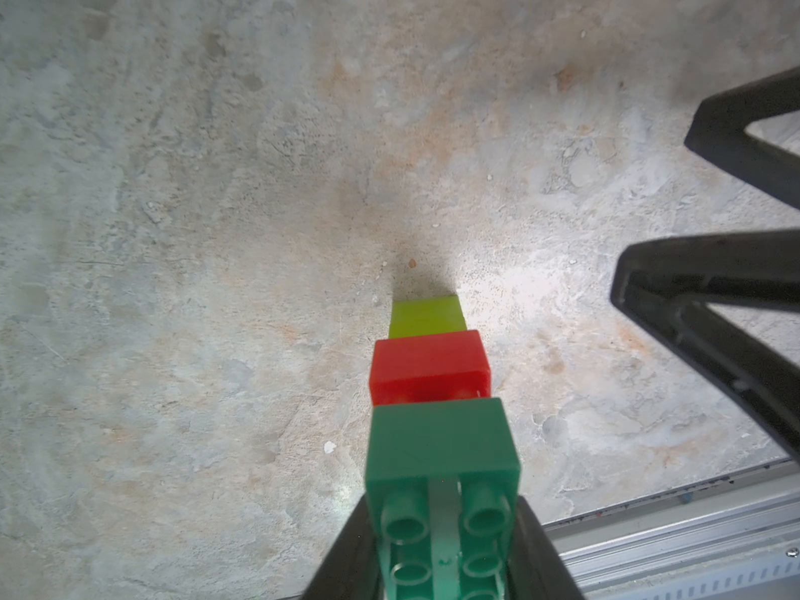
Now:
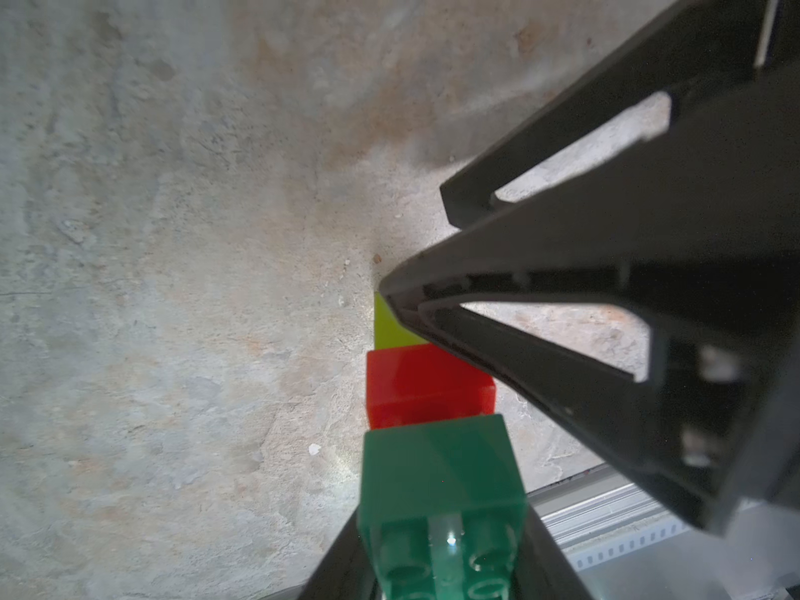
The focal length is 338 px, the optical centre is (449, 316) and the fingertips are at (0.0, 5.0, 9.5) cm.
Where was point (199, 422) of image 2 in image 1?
[227, 404]
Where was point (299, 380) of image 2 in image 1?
[325, 374]
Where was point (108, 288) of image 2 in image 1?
[172, 266]
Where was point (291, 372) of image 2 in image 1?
[318, 365]
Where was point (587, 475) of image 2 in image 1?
[601, 516]
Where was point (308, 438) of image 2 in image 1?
[325, 435]
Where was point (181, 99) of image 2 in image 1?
[263, 107]
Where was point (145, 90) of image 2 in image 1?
[236, 98]
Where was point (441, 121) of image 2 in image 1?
[483, 144]
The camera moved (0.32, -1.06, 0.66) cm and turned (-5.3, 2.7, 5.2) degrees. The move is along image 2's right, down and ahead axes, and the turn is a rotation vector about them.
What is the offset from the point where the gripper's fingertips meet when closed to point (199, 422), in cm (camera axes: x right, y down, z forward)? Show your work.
Same point in image 1: (227, 404)
Lens distortion: small
Corrected for the turn = (227, 404) rotated by (5.3, -2.7, -5.2) degrees = (217, 394)
Parallax in y = 394 - 422 = -28 px
Pixels from centre = 394 - 316 = 78 px
Depth = (focal length × move down - pixels from centre × move ahead) / parallax = (338 × (-1.06) - 78 × 0.66) / (-28) = (-358.28 - 51.48) / (-28) = -409.76 / (-28) = 14.6 cm
Right of the camera ≈ -10.8 cm
Down from the camera ≈ 4.2 cm
Offset = (right, down, depth) - fingertips = (-10.8, 4.2, 14.6) - (0.0, 5.0, 9.5) = (-10.8, -0.8, 5.1) cm
Is that point where the fingertips would close? no
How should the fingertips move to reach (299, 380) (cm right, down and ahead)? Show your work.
Same point in image 1: (325, 374)
Lens distortion: small
Corrected for the turn = (325, 374) rotated by (5.3, -2.7, -5.2) degrees = (313, 355)
Parallax in y = 355 - 380 = -25 px
Pixels from centre = 355 - 316 = 39 px
Depth = (focal length × move down - pixels from centre × move ahead) / parallax = (338 × (-1.06) - 39 × 0.66) / (-25) = (-358.28 - 25.74) / (-25) = -384.02 / (-25) = 15.4 cm
Right of the camera ≈ -6.8 cm
Down from the camera ≈ 2.7 cm
Offset = (right, down, depth) - fingertips = (-6.8, 2.7, 15.4) - (0.0, 5.0, 9.5) = (-6.8, -2.3, 5.9) cm
Is that point where the fingertips would close? no
